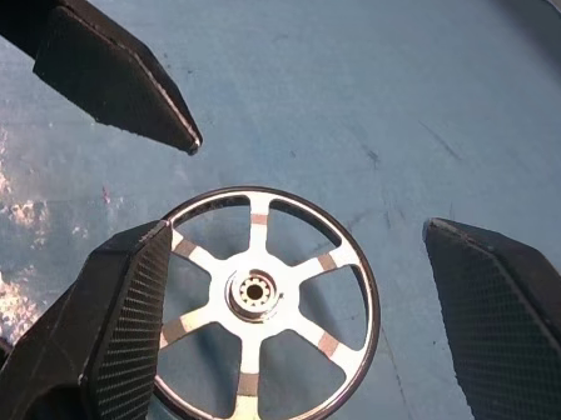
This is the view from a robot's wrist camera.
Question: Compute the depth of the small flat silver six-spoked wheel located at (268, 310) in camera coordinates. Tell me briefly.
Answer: I'd say 15.6 cm.

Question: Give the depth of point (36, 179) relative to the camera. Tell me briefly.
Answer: About 18.2 cm.

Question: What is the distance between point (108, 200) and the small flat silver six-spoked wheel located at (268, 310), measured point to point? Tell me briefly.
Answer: approx 8.0 cm

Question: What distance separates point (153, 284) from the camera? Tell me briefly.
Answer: I'd estimate 9.0 cm.

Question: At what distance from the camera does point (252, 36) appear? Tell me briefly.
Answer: Point (252, 36) sits about 29.2 cm away.

